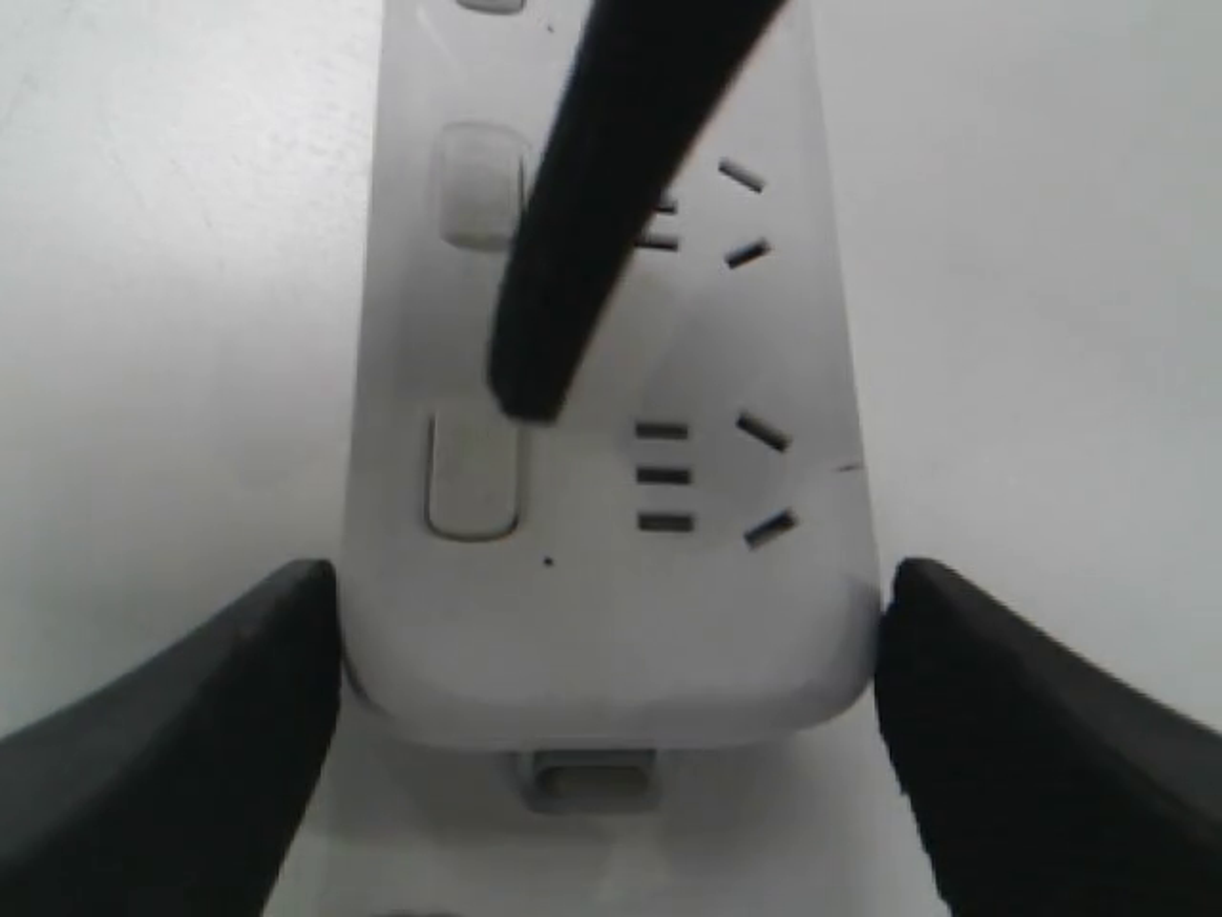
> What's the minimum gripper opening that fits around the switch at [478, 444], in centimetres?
About 1.1 centimetres.
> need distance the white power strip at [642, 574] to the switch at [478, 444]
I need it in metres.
About 0.025 metres apart.
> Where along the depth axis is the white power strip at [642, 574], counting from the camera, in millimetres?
Looks like 112 millimetres.
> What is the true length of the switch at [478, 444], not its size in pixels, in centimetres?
That's around 1.7 centimetres.
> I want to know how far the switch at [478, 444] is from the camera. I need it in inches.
Roughly 4.5 inches from the viewpoint.
